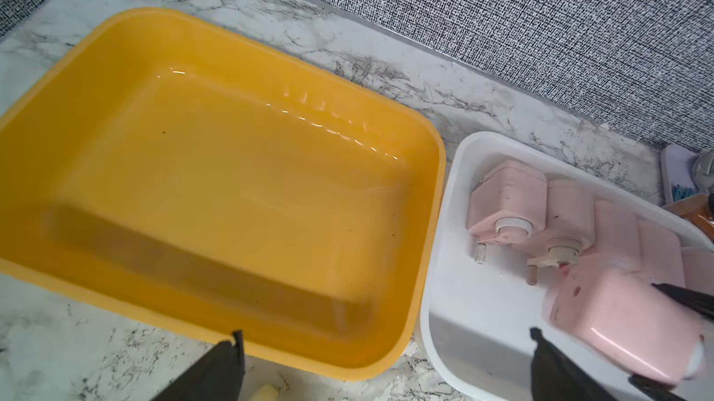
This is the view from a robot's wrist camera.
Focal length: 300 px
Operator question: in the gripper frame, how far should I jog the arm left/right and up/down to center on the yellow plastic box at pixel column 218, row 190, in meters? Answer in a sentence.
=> The alignment correction needed for the yellow plastic box at pixel column 218, row 190 in the gripper's own frame is 0.16 m left and 0.06 m down.
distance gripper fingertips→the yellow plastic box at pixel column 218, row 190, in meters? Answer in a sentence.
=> The separation between the fingertips and the yellow plastic box at pixel column 218, row 190 measures 0.27 m.
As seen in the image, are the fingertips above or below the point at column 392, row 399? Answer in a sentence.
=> In the image, the fingertips are above the point at column 392, row 399.
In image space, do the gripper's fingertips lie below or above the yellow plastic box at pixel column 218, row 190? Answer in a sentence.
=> The gripper's fingertips appear below the yellow plastic box at pixel column 218, row 190 in the 2D image.
